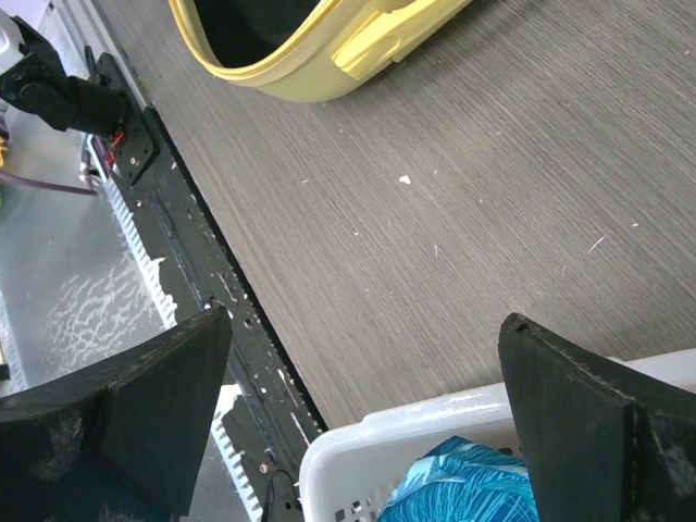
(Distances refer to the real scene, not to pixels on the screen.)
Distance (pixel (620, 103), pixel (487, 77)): 9.6 cm.
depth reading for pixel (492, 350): 33.4 cm.
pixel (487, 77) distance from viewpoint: 34.7 cm.
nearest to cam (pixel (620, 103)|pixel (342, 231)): Pixel (620, 103).
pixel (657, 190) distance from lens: 27.9 cm.
